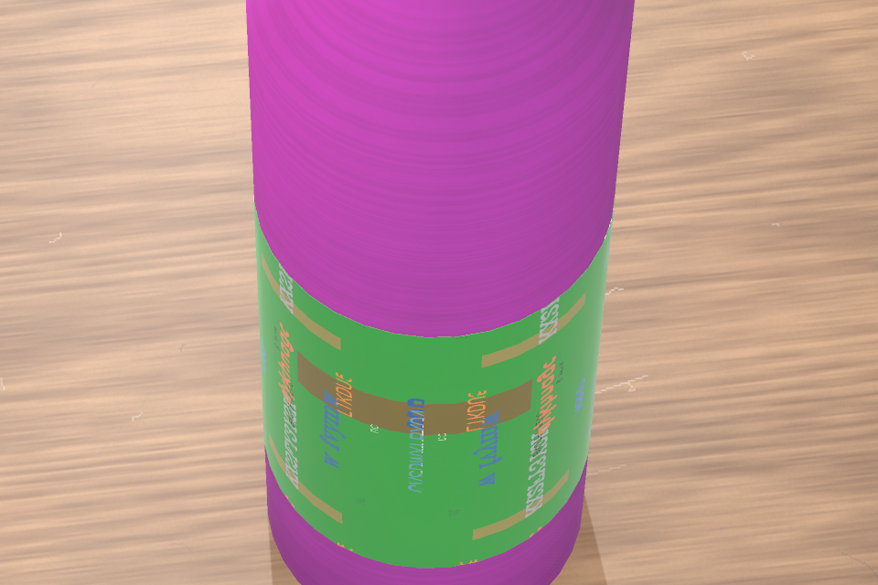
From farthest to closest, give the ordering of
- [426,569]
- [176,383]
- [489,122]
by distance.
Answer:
[176,383], [426,569], [489,122]

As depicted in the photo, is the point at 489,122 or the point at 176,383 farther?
the point at 176,383

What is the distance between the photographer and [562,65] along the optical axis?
2.700 ft

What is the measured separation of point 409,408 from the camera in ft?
3.005

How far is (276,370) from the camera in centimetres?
94.5

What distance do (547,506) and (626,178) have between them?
0.150 metres

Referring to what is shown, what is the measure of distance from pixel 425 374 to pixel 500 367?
19mm

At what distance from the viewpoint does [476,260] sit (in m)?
0.861

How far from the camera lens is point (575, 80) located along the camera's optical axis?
0.827m

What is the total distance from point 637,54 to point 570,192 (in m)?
0.273

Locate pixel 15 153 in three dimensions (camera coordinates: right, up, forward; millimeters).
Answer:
(-125, 41, 1102)

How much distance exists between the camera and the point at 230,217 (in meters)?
1.091

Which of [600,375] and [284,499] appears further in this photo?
[600,375]

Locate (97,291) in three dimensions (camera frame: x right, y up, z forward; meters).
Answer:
(-0.098, 0.000, 1.077)

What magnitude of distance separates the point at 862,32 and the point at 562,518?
0.213m

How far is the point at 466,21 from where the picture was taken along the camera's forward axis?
2.649ft

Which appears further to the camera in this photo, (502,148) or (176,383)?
(176,383)

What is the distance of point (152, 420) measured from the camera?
3.457 ft

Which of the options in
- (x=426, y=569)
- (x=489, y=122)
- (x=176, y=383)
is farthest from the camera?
(x=176, y=383)

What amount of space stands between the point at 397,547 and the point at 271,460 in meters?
0.045

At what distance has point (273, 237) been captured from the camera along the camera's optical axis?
892mm

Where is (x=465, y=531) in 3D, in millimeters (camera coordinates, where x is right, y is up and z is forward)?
(7, -62, 970)

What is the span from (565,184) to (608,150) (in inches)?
0.73
